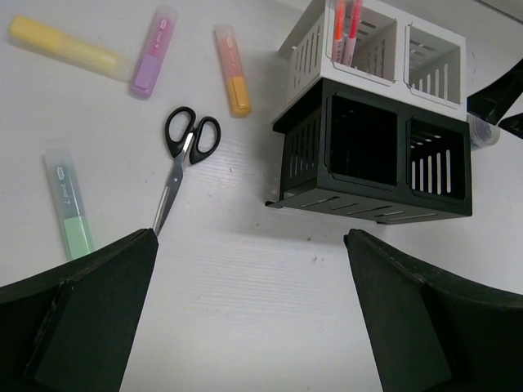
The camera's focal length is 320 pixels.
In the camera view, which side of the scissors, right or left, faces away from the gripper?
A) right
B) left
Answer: B
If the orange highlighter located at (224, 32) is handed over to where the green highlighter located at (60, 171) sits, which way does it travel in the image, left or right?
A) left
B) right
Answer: A
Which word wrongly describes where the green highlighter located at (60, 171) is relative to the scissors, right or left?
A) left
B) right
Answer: B
